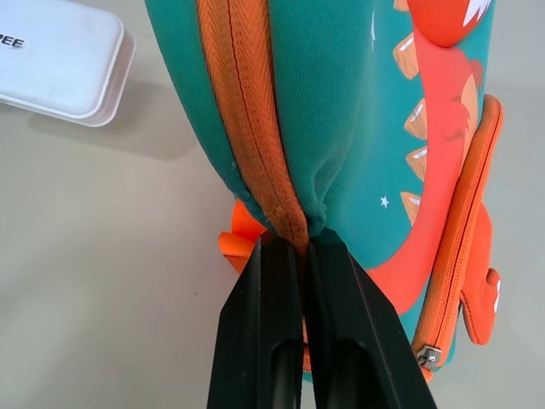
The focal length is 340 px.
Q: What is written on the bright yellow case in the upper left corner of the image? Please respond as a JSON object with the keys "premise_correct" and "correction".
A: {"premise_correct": false, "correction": "The case in the upper left corner is white or pale grey rather than bright yellow, and only part of its dark lettering is visible, ending in 'EE'."}
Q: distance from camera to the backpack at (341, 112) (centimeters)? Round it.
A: 7 centimetres.
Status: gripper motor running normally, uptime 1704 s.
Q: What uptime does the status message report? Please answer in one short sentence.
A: The reported uptime is 1704 s.
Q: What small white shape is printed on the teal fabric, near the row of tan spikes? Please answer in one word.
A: Star
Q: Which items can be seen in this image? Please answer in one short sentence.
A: The image shows a colourful fabric bag with zips, a pale rounded case and a black gripper on a plain light surface.
